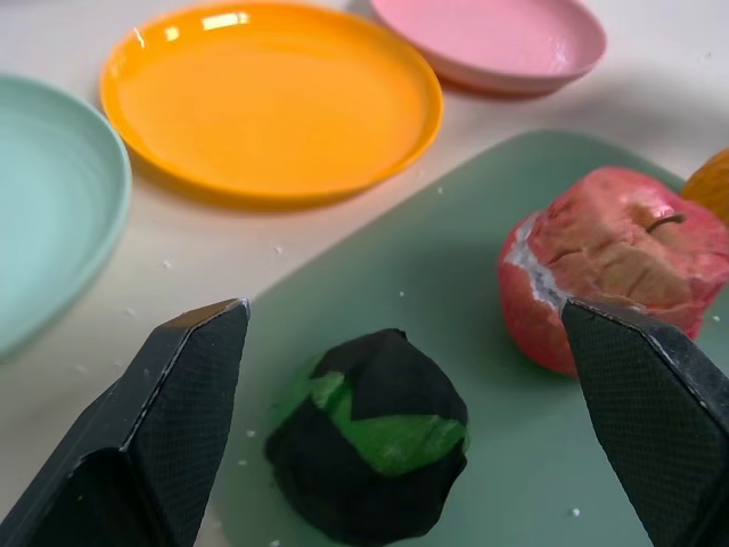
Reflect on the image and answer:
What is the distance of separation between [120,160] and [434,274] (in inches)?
6.27

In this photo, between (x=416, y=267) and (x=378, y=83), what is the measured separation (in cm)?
15.5

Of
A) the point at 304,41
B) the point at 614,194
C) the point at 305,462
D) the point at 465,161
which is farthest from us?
the point at 304,41

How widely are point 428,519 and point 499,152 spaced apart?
22.3cm

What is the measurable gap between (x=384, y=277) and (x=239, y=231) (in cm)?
7.4

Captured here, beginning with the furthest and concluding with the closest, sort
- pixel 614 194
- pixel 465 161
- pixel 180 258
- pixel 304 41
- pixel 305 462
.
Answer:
pixel 304 41
pixel 465 161
pixel 180 258
pixel 614 194
pixel 305 462

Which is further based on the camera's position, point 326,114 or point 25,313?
point 326,114

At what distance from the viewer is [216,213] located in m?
0.224

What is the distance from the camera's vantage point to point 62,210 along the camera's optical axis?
20.6cm

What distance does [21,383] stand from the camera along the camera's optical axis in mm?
162

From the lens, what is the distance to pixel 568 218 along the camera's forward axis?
156 mm

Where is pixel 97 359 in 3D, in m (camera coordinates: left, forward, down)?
(0.102, 0.171, 0.032)

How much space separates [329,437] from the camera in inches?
4.63

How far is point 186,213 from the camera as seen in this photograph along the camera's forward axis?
0.726ft

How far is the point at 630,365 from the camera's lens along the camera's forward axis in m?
0.077

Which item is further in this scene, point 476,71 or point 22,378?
point 476,71

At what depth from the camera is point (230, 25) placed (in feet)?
1.012

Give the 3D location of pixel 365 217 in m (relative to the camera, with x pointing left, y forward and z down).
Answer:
(-0.001, 0.234, -0.030)

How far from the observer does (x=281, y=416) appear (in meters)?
0.130

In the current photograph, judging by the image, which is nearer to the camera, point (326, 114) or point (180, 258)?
point (180, 258)

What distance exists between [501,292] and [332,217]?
9.7 centimetres

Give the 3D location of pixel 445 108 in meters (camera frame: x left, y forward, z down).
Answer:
(-0.056, 0.306, -0.114)
